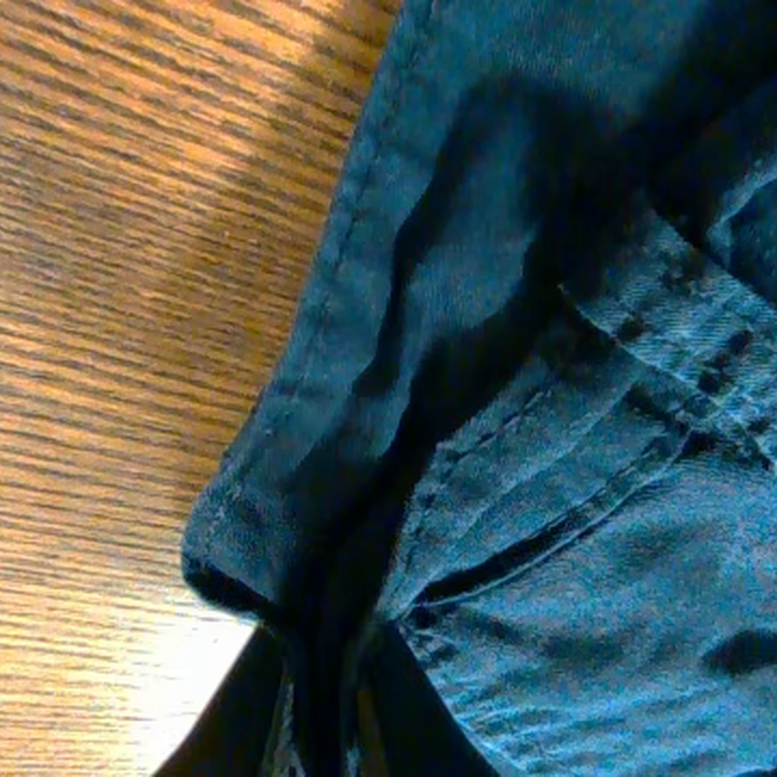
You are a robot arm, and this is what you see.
claw alignment to the cloth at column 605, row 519 (inches): right: 1.5, up: 0.6
